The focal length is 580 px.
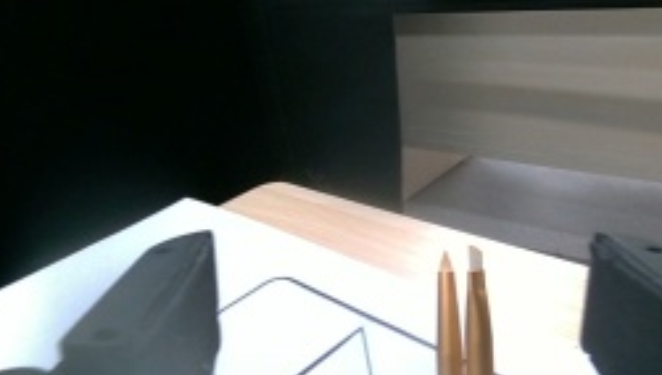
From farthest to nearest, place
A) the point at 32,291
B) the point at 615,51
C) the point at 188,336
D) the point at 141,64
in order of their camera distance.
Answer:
the point at 141,64, the point at 615,51, the point at 32,291, the point at 188,336

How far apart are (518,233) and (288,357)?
1.547 meters

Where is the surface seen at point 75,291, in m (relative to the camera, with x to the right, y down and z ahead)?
(-0.194, 0.080, 0.437)

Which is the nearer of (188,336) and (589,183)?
(188,336)

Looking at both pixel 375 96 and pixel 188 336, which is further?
pixel 375 96

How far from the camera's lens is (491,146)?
1.596 meters

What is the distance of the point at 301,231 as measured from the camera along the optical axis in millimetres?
507

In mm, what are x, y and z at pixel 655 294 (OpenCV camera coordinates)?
(44, 14, 75)

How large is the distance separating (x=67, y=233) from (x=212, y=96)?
51.1 cm

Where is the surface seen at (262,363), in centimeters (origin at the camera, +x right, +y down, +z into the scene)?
(-2.6, 6.6, 21.3)

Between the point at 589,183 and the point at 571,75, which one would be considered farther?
the point at 589,183

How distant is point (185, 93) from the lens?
4.983 feet

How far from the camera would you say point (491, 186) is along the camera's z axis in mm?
1968

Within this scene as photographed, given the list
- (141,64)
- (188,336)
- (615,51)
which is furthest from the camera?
(141,64)

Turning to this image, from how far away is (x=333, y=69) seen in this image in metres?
1.409

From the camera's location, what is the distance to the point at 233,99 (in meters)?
1.619

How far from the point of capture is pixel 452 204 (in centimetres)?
191.2

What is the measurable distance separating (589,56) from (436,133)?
0.515 m

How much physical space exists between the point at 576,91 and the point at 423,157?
73.9 centimetres

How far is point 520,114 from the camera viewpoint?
4.897 ft

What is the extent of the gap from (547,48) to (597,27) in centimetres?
12.7

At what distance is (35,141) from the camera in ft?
4.180

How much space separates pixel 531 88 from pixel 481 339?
142.7cm
